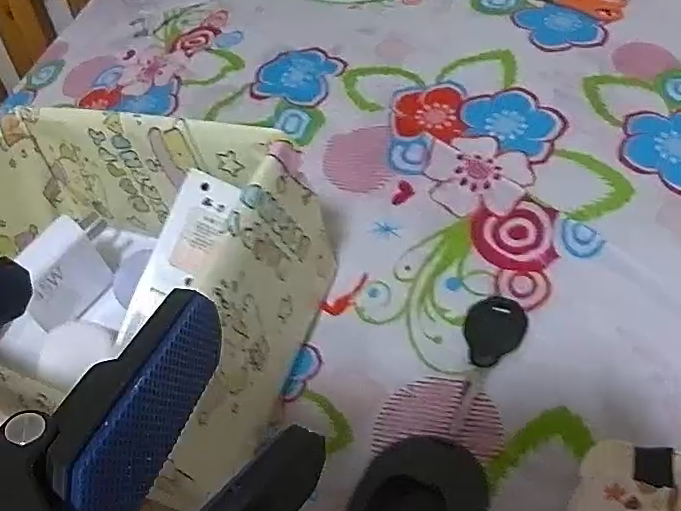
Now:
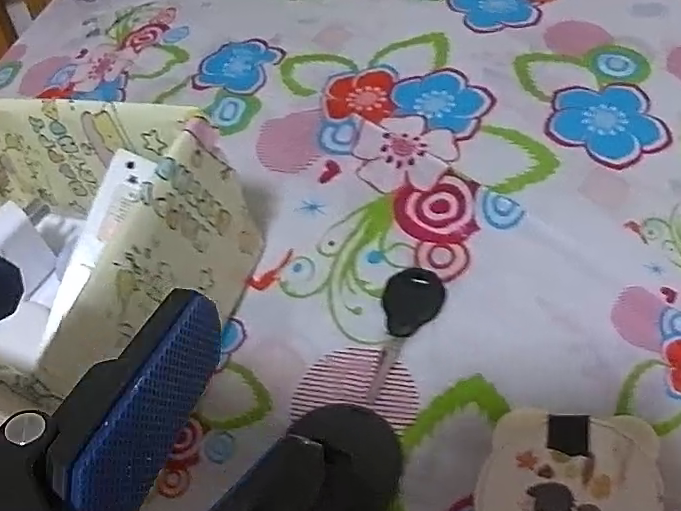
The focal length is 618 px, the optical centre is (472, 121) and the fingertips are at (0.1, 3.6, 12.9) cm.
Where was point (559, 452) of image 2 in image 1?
[646, 484]
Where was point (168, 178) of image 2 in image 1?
[255, 207]
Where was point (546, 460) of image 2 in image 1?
[633, 492]
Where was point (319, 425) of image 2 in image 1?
[402, 458]
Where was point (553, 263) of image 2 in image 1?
[632, 293]
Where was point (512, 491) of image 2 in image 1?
out of view
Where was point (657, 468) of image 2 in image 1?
out of view
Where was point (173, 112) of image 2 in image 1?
[253, 134]
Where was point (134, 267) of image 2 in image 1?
[222, 302]
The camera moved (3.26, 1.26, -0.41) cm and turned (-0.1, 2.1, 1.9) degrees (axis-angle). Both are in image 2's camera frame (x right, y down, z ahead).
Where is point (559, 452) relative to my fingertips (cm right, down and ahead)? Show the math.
Same point in image 1: (646, 484)
Lens distortion: too large to triangulate
Depth by eye ~ 22.1 cm
Right of the camera ~ 3.5 cm
Down from the camera ~ 13.3 cm
Offset = (right, down, depth) - fingertips = (3.5, 13.3, 22.1) - (0.1, 3.6, 12.9) = (3.4, 9.7, 9.2) cm
Would the fingertips close on that exact spot? no
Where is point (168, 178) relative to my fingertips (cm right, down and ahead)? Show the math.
Same point in image 1: (255, 207)
Lens distortion: too large to triangulate
Depth by eye ~ 23.4 cm
Right of the camera ~ -12.6 cm
Down from the camera ~ 2.4 cm
Offset = (right, down, depth) - fingertips = (-12.6, 2.4, 23.4) - (0.1, 3.6, 12.9) = (-12.7, -1.2, 10.5) cm
Would the fingertips close on that exact spot? no
